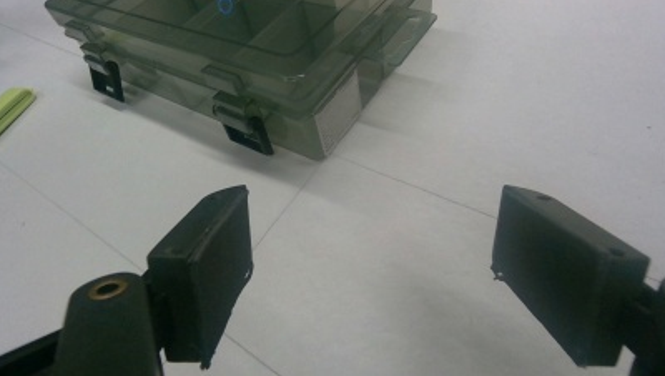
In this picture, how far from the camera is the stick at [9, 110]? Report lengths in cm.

About 24.2 cm from the camera.

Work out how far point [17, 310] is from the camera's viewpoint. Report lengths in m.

0.161 m from the camera.

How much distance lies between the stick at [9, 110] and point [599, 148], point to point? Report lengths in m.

It comes to 0.344 m.

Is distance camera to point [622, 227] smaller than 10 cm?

No

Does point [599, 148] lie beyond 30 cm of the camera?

No

